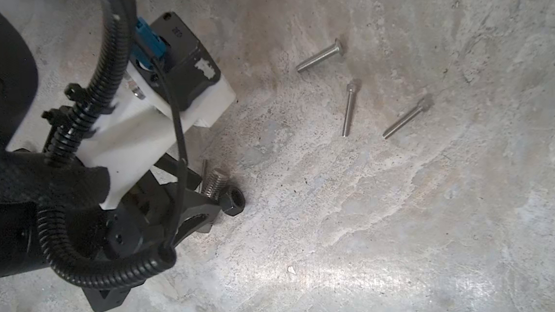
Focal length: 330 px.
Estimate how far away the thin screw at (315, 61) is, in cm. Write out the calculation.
Real span ≈ 3.3 cm
Endpoints: (302, 71), (340, 45)
Span in pixels = sqrt((340 - 302)^2 + (71 - 45)^2) = 46 px
Depth = focal length * real span / span in pixels = 330 * 3.3 / 46 = 23.7 cm
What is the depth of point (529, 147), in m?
0.207
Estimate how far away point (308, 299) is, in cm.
26.9
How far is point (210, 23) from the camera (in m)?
0.266
